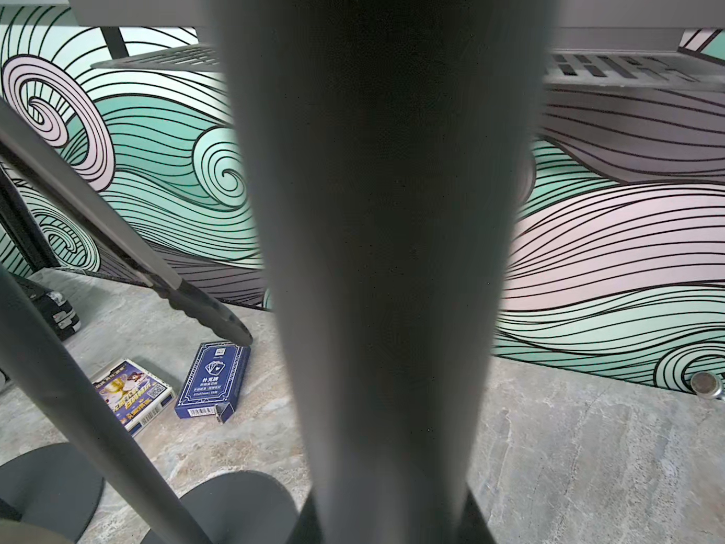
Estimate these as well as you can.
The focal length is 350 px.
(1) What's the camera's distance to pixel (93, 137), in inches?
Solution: 20.6 inches.
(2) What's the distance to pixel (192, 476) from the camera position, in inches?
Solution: 14.6 inches.
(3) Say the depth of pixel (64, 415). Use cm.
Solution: 18.2 centimetres.
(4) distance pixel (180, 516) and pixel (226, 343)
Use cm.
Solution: 22.9 centimetres.
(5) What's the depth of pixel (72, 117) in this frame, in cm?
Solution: 51.6 centimetres.
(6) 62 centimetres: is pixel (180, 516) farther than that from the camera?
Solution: No.
